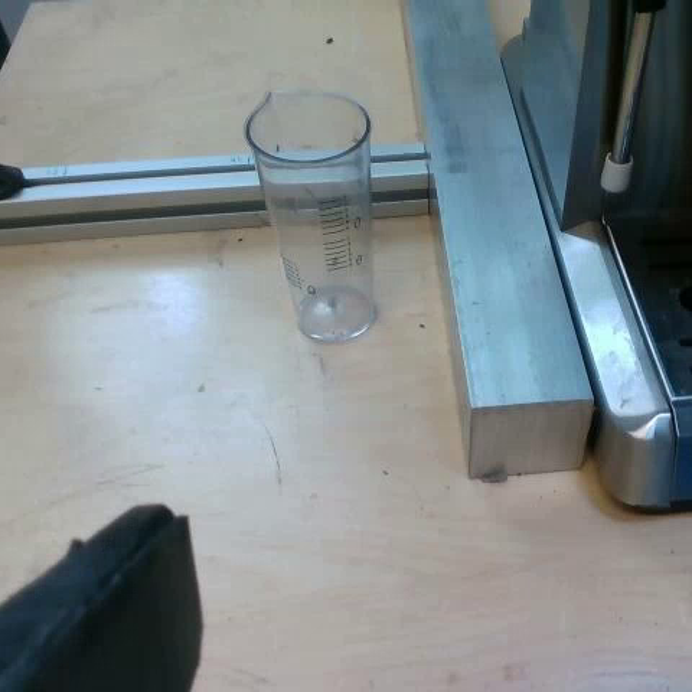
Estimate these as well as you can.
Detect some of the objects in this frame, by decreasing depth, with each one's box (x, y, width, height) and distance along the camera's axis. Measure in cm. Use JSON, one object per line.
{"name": "clear plastic measuring cup", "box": [245, 92, 130, 250], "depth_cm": 40.0}
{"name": "metal bar", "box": [404, 0, 189, 480], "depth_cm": 35.2}

